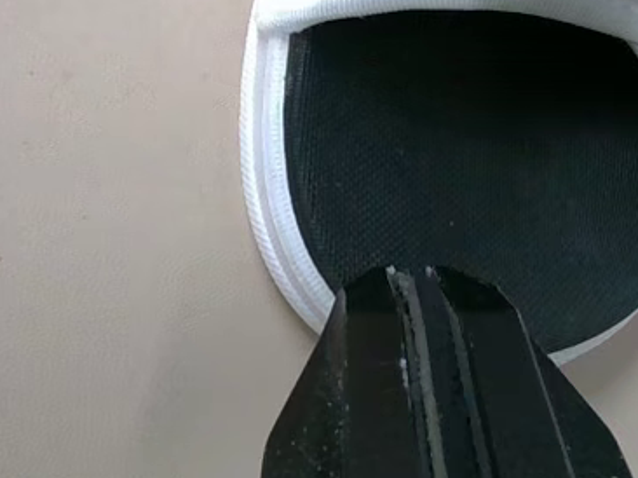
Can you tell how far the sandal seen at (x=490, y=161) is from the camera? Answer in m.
0.113 meters
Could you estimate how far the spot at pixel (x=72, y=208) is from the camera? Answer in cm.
11.3 centimeters
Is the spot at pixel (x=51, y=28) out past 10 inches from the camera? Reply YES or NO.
NO
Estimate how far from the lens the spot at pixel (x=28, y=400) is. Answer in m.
0.106 meters
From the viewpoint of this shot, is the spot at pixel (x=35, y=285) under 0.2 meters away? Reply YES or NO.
YES
